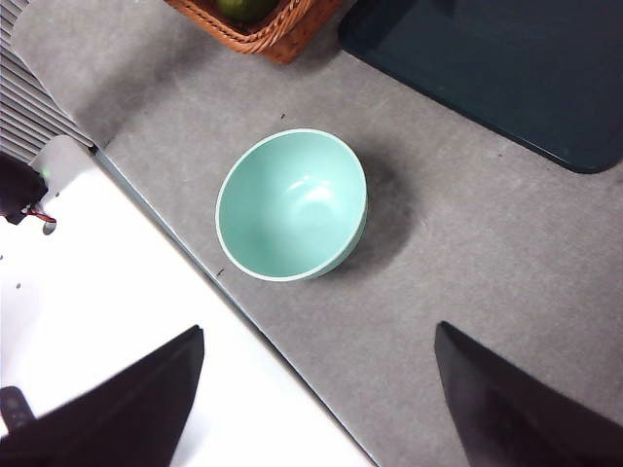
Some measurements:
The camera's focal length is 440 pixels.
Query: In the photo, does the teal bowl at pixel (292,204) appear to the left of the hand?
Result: yes
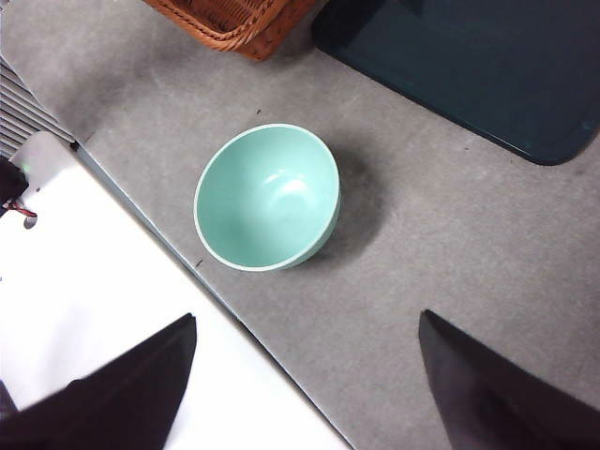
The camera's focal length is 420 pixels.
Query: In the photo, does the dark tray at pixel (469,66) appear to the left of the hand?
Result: no
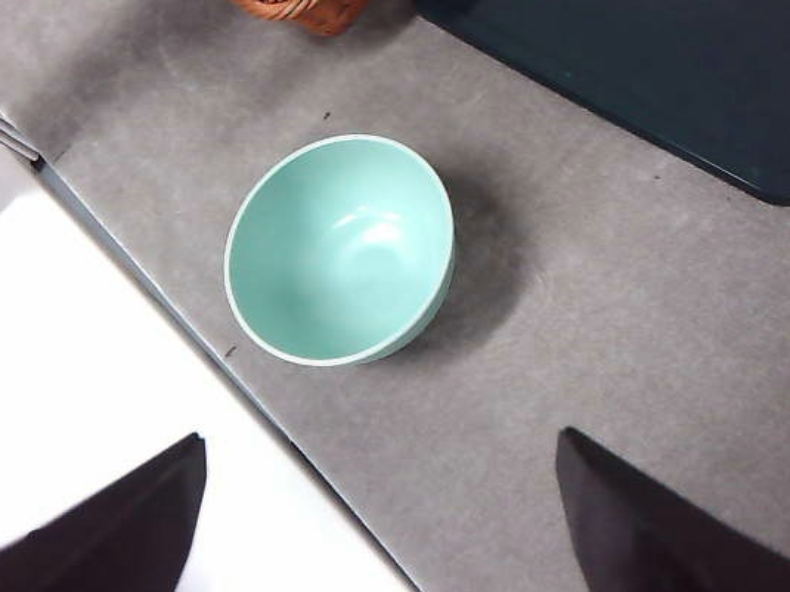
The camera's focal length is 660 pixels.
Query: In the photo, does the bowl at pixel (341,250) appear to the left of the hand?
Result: yes
